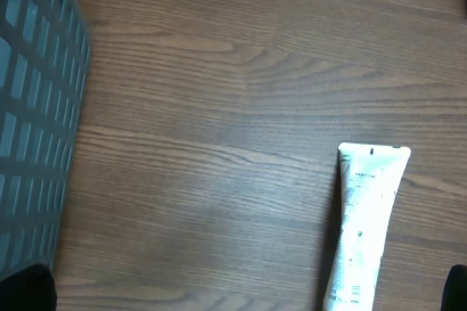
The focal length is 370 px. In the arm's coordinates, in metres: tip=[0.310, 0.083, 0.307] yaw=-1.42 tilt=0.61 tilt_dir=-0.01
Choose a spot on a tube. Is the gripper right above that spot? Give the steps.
Tube: pixel (371, 163)
Going straight down, the gripper lands at: (209, 225)
Gap right in the image ≈ 0.173 m
Gap up in the image ≈ 0.069 m
Image right, in the arm's axes = (cos(yaw), sin(yaw)) = (cos(-1.42), sin(-1.42)) = (0.150, -0.989)
Image up, in the arm's axes = (-sin(yaw), cos(yaw)) = (0.989, 0.150)
Move = gap right × image right + gap up × image up = 0.173 × (0.150, -0.989) + 0.069 × (0.989, 0.150) = (0.094, -0.161) m
New position = tip + move = (0.310, 0.083) + (0.094, -0.161) = (0.404, -0.078) m
Length of the move = √(0.094² + (-0.161)²) = 0.186 m
Lined up (within 0.02 m)? 0.186 ≥ 0.02, so no
